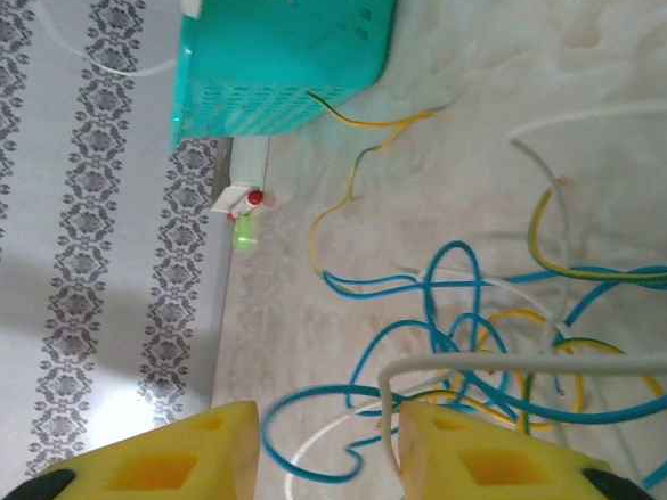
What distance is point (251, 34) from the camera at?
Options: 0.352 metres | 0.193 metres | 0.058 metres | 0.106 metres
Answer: 0.193 metres
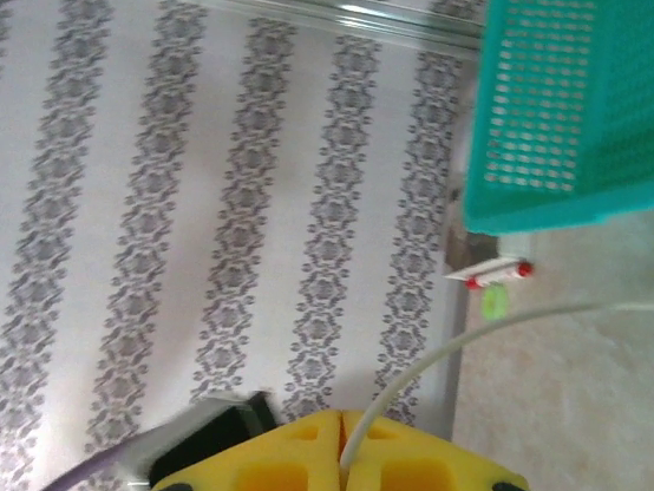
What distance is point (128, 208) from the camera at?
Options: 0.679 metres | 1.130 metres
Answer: 0.679 metres
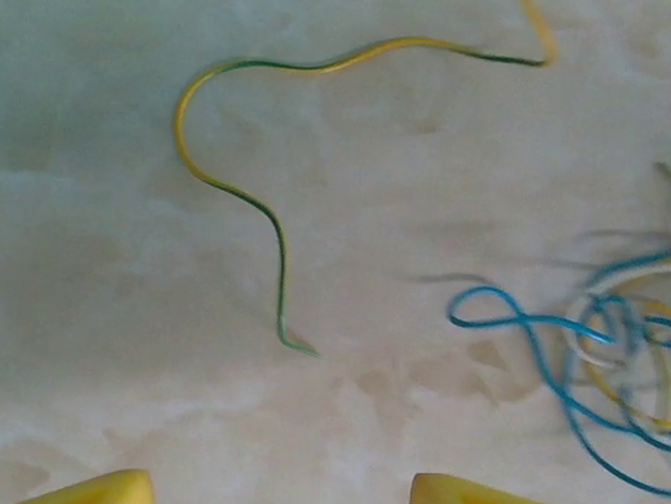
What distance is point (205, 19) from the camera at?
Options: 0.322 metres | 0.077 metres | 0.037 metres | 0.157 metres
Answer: 0.157 metres
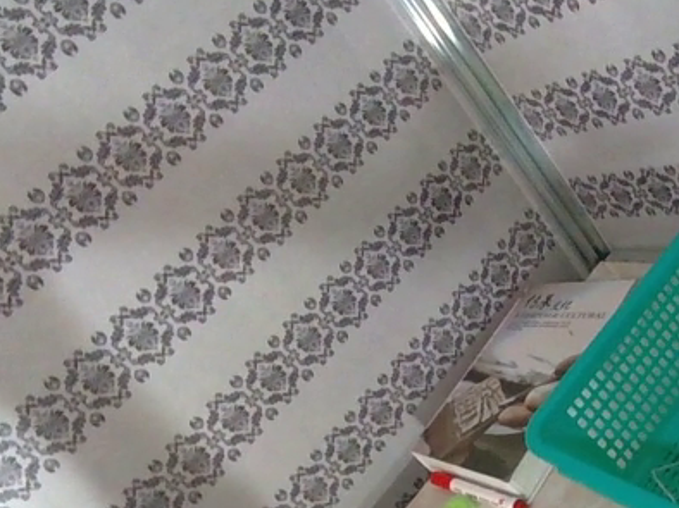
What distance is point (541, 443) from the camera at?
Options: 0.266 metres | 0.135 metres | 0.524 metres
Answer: 0.524 metres
